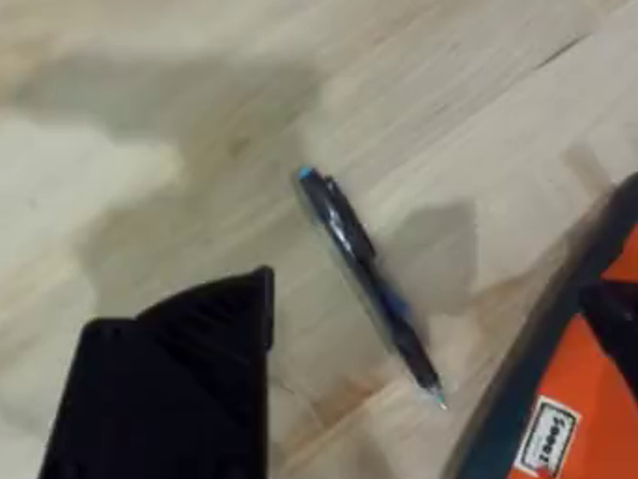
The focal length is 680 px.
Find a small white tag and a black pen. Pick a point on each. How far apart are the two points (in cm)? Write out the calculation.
Small white tag: at (551, 429), depth ≈ 32.4 cm
Black pen: at (331, 207), depth ≈ 33.3 cm
Difference in the image plane ≈ 14.9 cm
Depth difference = 33.3 − 32.4 = 0.9 cm
Distance = √(difference in the image plane² + depth difference²) = √(14.9² + 0.9²) = 14.9 cm
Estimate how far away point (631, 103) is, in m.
0.364
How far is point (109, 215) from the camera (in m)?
0.324
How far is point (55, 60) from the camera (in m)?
0.316
